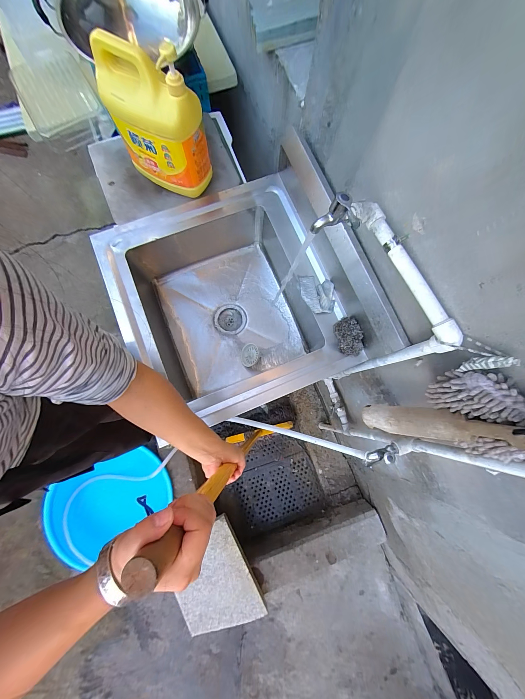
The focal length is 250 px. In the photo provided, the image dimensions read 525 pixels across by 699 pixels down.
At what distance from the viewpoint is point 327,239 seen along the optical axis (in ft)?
2.010

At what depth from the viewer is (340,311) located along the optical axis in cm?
67.6

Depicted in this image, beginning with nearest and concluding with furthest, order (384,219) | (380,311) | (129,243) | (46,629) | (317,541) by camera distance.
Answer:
(46,629), (384,219), (380,311), (129,243), (317,541)

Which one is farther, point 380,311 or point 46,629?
point 380,311

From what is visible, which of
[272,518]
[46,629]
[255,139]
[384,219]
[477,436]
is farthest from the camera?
[272,518]

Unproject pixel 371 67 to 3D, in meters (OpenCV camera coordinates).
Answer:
(0.180, -0.466, 0.417)

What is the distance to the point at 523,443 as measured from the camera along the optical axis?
32.4cm

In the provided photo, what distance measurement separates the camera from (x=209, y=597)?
102.1 centimetres

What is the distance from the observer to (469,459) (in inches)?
17.72

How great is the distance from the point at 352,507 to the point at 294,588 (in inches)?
18.70

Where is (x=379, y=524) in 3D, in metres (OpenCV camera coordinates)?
(0.519, 0.772, 1.117)

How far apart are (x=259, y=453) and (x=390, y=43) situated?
139.9 cm

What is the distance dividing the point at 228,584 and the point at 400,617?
2.810ft

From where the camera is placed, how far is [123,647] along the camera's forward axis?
115.5cm

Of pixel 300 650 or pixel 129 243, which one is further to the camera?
pixel 300 650

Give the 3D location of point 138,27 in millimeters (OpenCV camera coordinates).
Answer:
(-305, -789, 619)

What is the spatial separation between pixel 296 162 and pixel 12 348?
2.351 feet

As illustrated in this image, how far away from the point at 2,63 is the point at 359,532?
10.226 feet

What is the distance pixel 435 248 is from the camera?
414 mm

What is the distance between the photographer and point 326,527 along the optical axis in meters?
1.143

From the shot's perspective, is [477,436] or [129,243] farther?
[129,243]

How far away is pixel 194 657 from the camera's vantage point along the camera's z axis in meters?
1.163

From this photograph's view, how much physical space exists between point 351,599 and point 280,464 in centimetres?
67.3
